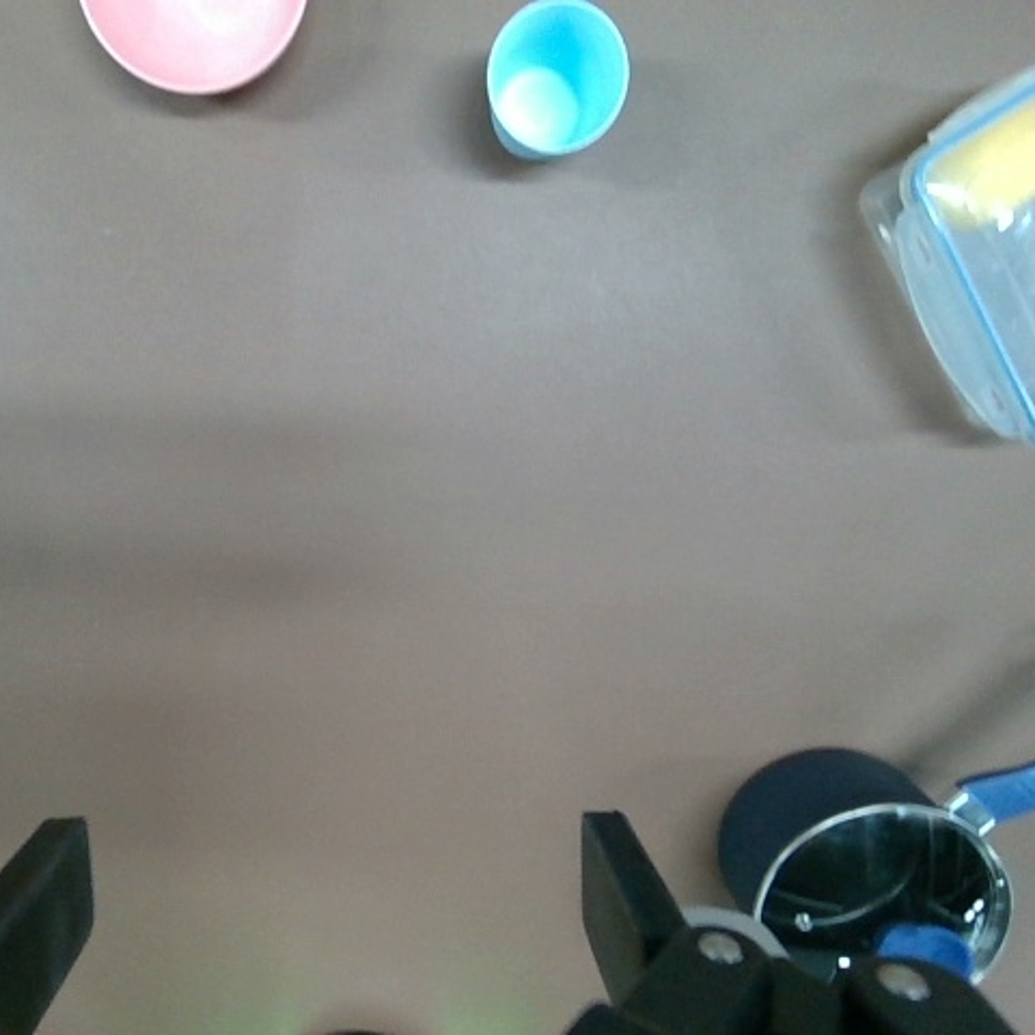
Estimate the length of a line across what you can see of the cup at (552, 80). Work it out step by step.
Actual span: about 8.0 cm
Endpoints: (488, 80), (628, 80)
Apparent span = 628 - 488 = 140 px
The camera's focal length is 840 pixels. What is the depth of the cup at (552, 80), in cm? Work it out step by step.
Depth = focal length * actual span / apparent span = 840 * 8.0 / 140 = 48.0 cm
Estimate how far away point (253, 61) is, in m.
0.502
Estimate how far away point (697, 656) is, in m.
0.604
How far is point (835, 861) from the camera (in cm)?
56.2
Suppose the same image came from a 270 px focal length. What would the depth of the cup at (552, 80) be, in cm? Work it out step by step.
Depth = focal length * actual span / apparent span = 270 * 8.0 / 140 = 15.4 cm
